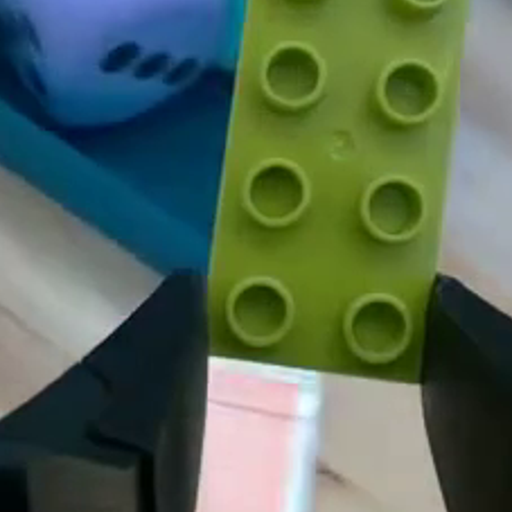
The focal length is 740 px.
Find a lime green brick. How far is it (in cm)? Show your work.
Pixel: (339, 140)
Edges: (228, 132), (449, 164)
Apparent size = √((449 − 228)² + (164 − 132)²) = 223 px
True size ≈ 3.1 cm
Depth = focal length × true size ÷ apparent size = 740 × 3.1 ÷ 223 = 10.3 cm
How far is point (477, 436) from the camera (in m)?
0.081
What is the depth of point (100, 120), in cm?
31.6
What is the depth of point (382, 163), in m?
0.103
